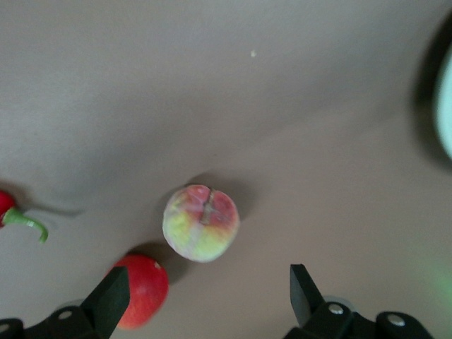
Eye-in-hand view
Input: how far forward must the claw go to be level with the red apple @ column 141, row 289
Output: 0.115 m.
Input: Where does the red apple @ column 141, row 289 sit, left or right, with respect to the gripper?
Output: Left.
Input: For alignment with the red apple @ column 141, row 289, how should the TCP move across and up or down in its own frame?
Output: 0.079 m left, then 0.079 m down.
